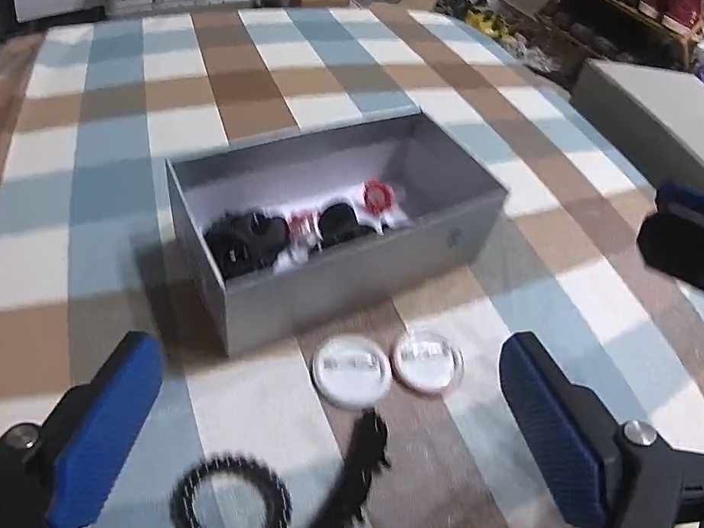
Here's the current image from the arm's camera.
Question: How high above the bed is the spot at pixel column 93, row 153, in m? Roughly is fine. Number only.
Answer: 0.00

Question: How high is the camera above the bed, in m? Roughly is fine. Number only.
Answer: 0.23

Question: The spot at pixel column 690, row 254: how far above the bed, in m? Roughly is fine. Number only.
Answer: 0.16

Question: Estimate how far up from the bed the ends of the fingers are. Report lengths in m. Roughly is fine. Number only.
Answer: 0.11

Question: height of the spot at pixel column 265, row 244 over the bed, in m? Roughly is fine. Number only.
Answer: 0.03

